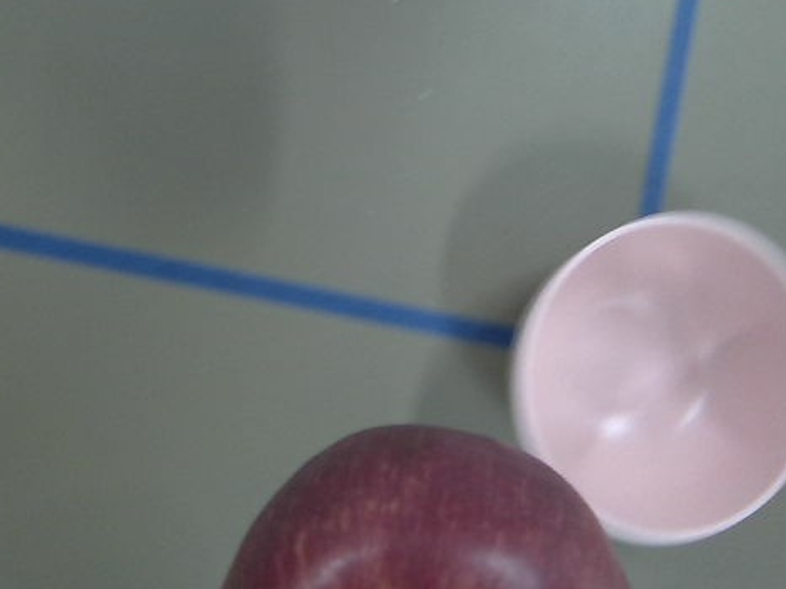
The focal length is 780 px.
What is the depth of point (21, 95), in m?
0.333
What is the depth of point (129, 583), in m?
0.333
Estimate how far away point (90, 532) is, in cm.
33.2
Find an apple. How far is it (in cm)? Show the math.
Position in the image: (486, 512)
Endpoints: (247, 534), (604, 534)
Size in pixels = 604 − 247 = 357 px
True size ≈ 6.9 cm
Depth = focal length × true size ÷ size in pixels = 780 × 6.9 ÷ 357 = 15.1 cm
